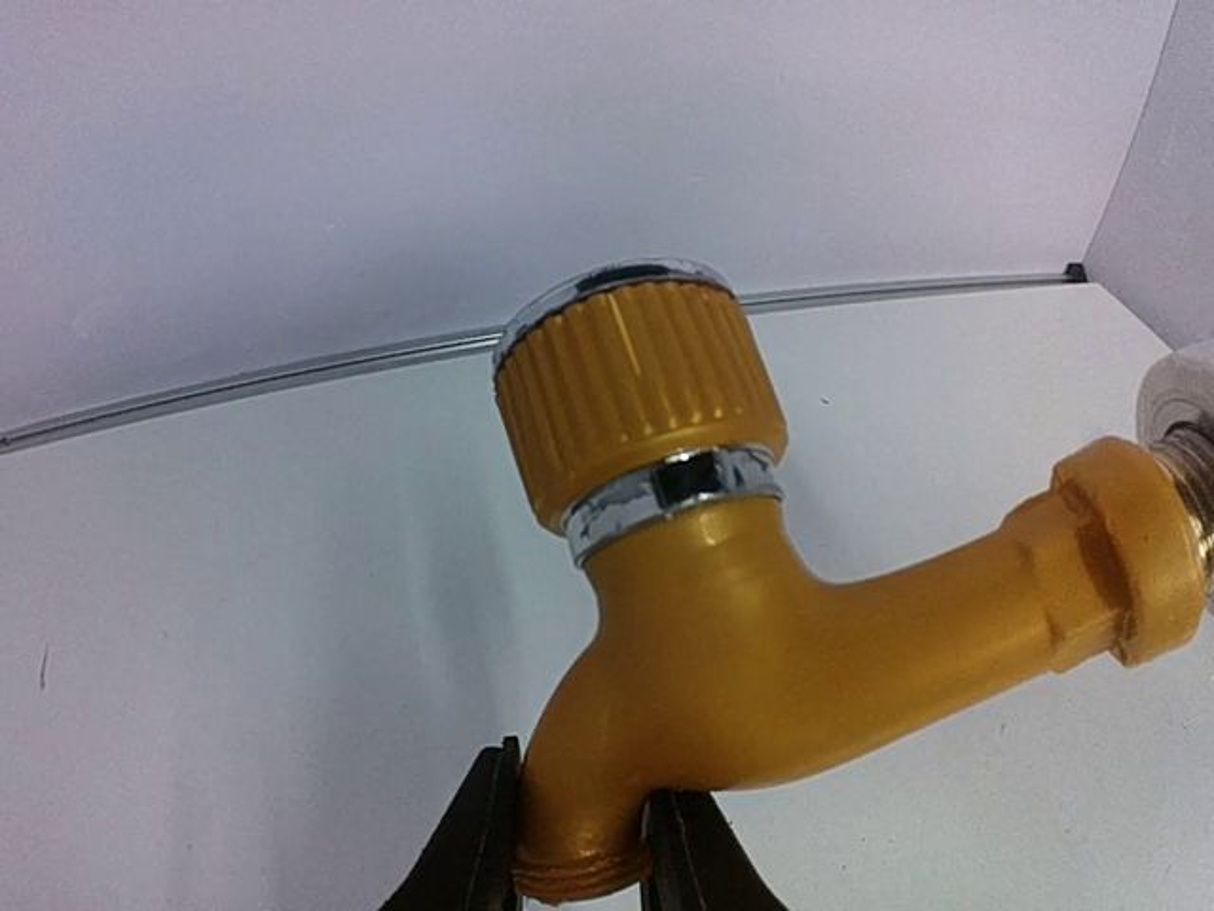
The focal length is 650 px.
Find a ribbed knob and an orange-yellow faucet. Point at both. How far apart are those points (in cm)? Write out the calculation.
Ribbed knob: at (638, 371), depth ≈ 7.9 cm
Orange-yellow faucet: at (731, 672), depth ≈ 7.1 cm
Offset across the image ≈ 3.7 cm
Depth offset = 7.9 - 7.1 = 0.8 cm
Total distance = √(offset across the image² + depth offset²) = √(3.7² + 0.8²) = 3.8 cm
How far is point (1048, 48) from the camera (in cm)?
39.3
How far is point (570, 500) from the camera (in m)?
0.081
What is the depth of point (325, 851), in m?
0.207
